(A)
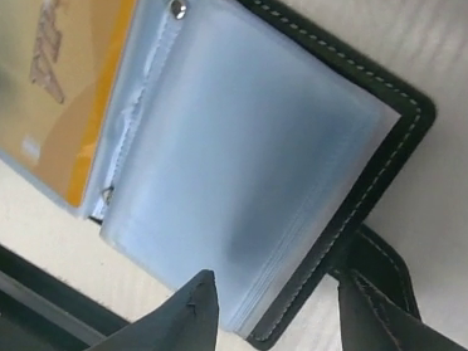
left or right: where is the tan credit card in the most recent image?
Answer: left
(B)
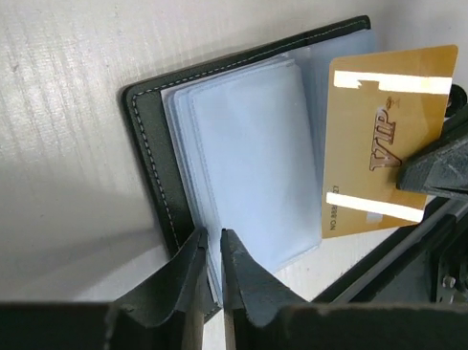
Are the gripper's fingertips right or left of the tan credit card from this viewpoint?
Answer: left
